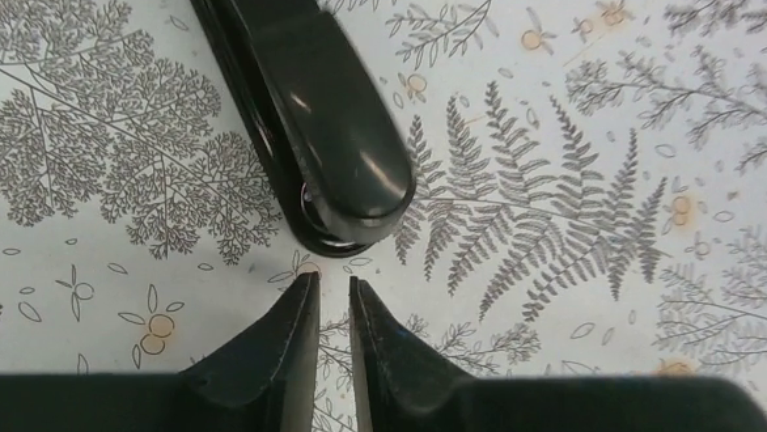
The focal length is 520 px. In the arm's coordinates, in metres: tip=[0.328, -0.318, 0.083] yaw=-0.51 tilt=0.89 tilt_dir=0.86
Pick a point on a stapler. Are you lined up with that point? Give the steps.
Stapler: at (331, 151)
Spot straight below the gripper: (300, 271)
Gap right in the image ≈ -0.001 m
Gap up in the image ≈ 0.039 m
Image right, in the arm's axes = (cos(yaw), sin(yaw)) = (cos(-0.51), sin(-0.51)) = (0.873, -0.488)
Image up, in the arm's axes = (-sin(yaw), cos(yaw)) = (0.488, 0.873)
Move = gap right * image right + gap up * image up = -0.001 * (0.873, -0.488) + 0.039 * (0.488, 0.873) = (0.018, 0.035) m
Goal = tip + move = (0.328, -0.318) + (0.018, 0.035) = (0.346, -0.283) m
Distance to move = sqrt(0.018^2 + 0.035^2) = 0.039 m
Lined up (within 0.02 m)? 0.039 >= 0.02, so no
